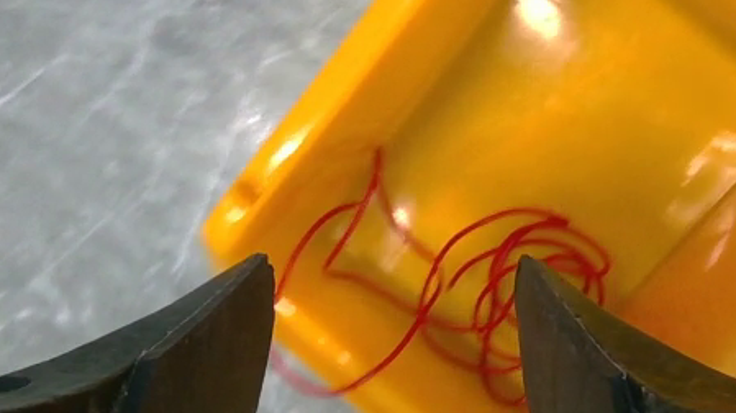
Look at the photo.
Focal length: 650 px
Operator: What is the depth gap between the gripper fingertips and the yellow bin at (626, 74), along the approach direction only?
Robot: 82 millimeters in the pointing direction.
Operator: The yellow bin at (626, 74) is on the left or the right of the end effector?
Robot: It's right for the yellow bin at (626, 74).
